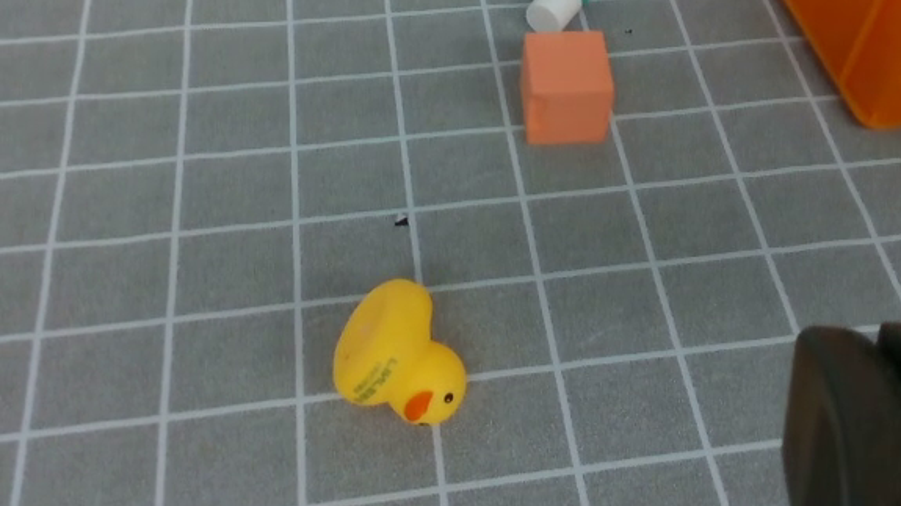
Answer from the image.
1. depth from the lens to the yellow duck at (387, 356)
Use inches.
roughly 13.2in
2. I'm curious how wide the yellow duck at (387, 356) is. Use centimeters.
roughly 4.8cm
